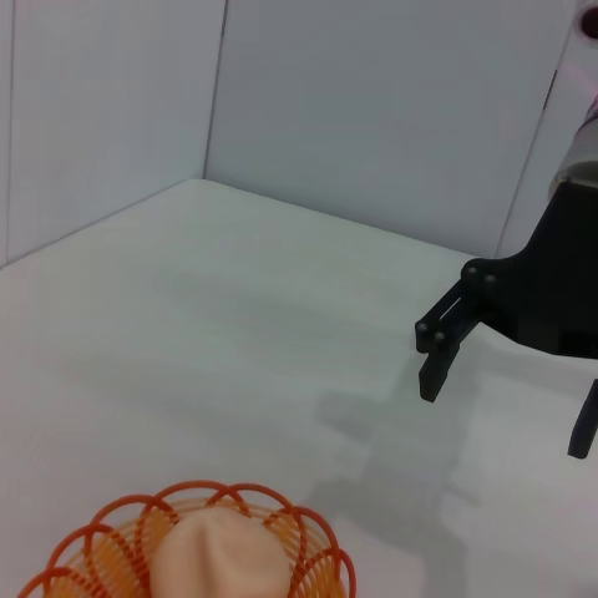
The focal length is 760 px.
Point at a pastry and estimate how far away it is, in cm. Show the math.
Position in the image: (218, 561)
Edge pixels: (158, 552), (284, 552)
Apparent size = 284 − 158 = 126 px
True size ≈ 5.5 cm
Depth = focal length × true size / apparent size = 760 × 5.5 / 126 = 33.2 cm
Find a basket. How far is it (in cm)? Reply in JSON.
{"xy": [193, 548], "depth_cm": 32.3}
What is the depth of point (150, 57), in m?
0.749
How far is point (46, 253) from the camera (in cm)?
68.7
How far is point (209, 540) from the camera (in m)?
0.326
